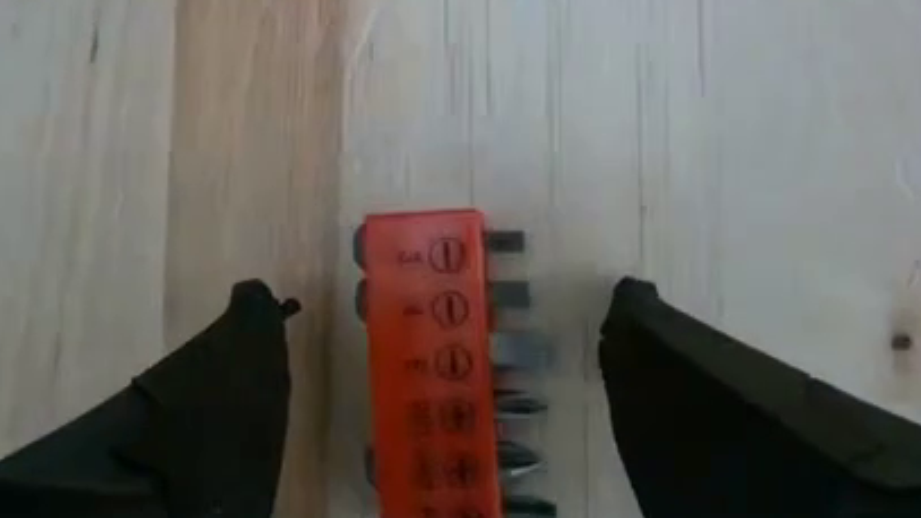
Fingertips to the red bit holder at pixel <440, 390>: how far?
12 millimeters.

